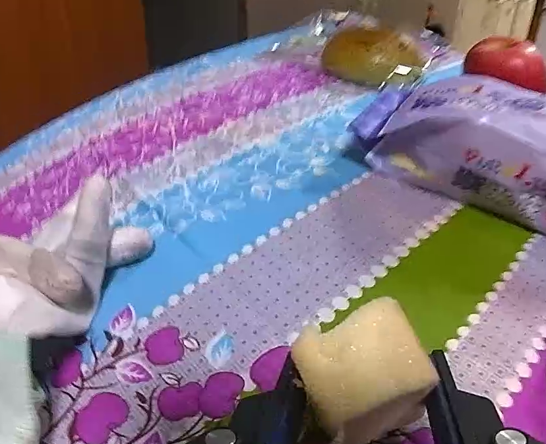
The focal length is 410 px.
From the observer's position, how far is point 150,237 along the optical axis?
202 mm

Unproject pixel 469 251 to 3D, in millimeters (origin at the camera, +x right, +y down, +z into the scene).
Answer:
(99, 14, 188)

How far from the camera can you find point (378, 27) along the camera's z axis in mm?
353

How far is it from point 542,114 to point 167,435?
0.246 meters

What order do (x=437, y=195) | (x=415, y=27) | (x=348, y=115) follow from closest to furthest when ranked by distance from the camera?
(x=437, y=195) → (x=348, y=115) → (x=415, y=27)

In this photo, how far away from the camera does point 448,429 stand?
0.241 ft

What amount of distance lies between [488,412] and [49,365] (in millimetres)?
174

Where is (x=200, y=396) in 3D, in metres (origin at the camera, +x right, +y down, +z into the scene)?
(-0.030, 0.065, 0.143)

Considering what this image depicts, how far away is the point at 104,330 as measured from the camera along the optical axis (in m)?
0.169

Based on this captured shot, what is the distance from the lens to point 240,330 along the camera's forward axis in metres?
0.165

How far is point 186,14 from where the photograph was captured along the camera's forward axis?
2.531 ft

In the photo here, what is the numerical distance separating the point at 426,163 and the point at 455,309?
0.295 feet

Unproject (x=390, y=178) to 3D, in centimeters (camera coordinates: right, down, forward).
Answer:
(7.0, -2.7, 23.6)

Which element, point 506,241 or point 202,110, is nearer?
point 506,241

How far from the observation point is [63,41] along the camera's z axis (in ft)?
2.136

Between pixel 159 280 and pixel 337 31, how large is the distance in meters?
0.304

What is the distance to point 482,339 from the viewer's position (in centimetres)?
14.9

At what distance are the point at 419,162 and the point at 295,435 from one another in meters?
0.173

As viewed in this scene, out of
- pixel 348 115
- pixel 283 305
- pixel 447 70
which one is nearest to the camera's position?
pixel 283 305

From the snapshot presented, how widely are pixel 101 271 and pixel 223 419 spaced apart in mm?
92

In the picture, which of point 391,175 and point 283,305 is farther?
point 391,175

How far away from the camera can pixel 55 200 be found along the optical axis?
0.250 metres

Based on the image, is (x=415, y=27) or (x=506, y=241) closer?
(x=506, y=241)
